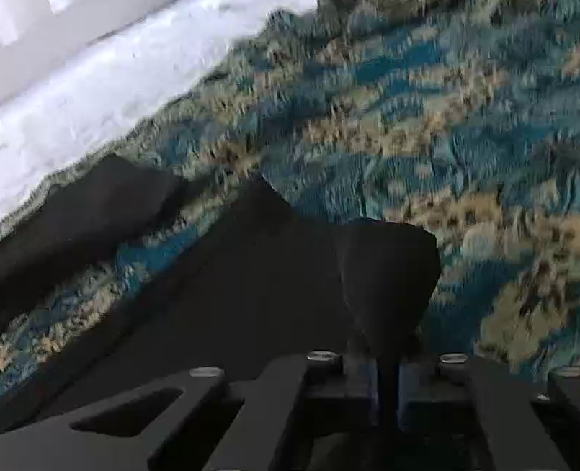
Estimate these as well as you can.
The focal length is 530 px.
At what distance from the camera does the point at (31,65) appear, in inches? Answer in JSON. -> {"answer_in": 57.4}
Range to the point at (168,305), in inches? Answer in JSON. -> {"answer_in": 10.3}
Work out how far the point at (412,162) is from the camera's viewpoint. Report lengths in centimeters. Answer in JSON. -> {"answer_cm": 26.5}
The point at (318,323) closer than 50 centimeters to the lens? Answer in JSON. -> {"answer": true}
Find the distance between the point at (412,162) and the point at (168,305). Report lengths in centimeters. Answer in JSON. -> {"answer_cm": 14.2}
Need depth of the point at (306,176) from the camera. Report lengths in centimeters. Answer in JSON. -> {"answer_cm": 30.3}
